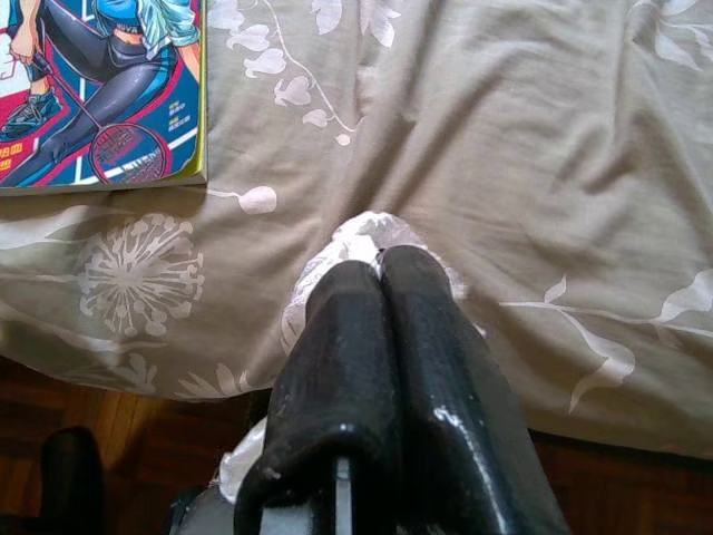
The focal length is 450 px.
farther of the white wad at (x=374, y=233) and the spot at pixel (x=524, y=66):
spot at pixel (x=524, y=66)
